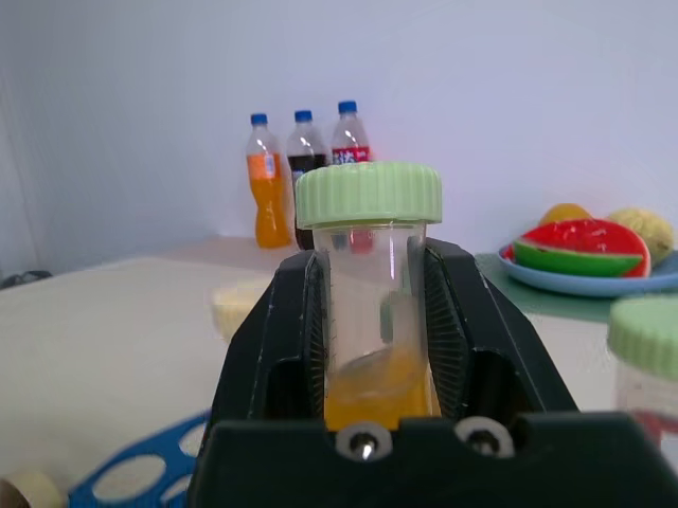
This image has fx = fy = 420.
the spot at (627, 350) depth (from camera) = 131 mm
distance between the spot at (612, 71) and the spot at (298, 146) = 466 mm
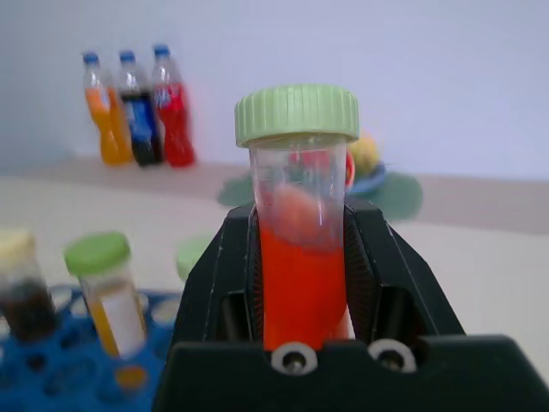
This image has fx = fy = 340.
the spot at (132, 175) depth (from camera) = 736 mm
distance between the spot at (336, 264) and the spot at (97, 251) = 156 mm
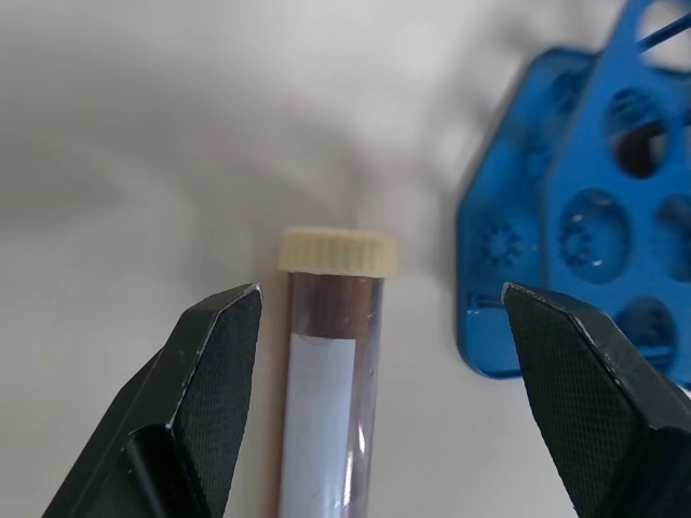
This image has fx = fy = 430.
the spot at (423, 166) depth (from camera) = 162 mm
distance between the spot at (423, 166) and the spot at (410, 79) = 34 mm
